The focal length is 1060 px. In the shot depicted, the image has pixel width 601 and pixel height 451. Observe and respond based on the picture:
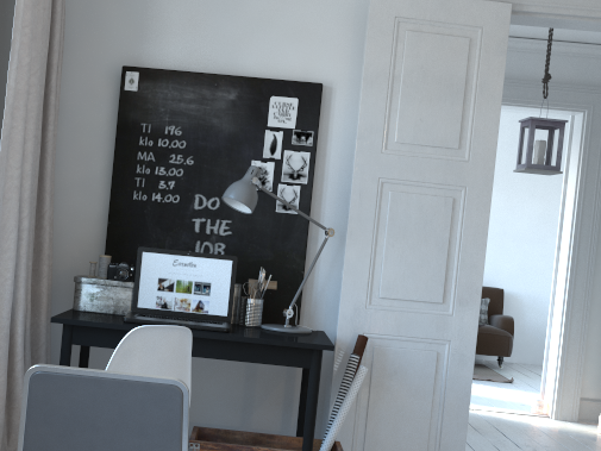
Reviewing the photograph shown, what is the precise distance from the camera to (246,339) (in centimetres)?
426

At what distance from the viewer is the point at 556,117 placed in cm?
1220

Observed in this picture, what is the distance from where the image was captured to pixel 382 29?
193 inches

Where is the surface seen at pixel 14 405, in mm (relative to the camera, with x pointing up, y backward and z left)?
(-754, -4317, 1196)

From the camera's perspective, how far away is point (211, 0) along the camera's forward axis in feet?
16.5

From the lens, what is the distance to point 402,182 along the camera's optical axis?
4.93 metres

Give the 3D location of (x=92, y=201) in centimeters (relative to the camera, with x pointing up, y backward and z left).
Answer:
(12, -501, 100)

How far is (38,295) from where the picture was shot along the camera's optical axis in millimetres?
4663

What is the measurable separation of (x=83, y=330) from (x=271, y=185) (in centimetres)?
121

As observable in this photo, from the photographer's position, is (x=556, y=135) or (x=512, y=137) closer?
(x=556, y=135)

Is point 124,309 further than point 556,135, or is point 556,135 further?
point 556,135

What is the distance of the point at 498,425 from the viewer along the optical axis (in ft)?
24.7

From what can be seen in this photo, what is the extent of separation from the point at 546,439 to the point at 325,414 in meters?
2.64

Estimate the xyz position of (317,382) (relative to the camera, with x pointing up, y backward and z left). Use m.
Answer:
(-0.64, -4.31, -0.07)

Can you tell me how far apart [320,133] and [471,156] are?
2.32ft

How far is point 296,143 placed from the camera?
197 inches

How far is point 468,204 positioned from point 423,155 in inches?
12.3

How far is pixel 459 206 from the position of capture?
499 centimetres

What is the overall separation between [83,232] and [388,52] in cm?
166

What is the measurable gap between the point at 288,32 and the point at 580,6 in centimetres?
135

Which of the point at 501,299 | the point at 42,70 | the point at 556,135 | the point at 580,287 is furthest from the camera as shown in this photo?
the point at 501,299

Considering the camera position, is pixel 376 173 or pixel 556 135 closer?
pixel 376 173

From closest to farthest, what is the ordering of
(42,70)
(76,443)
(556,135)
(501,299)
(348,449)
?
1. (76,443)
2. (42,70)
3. (348,449)
4. (556,135)
5. (501,299)
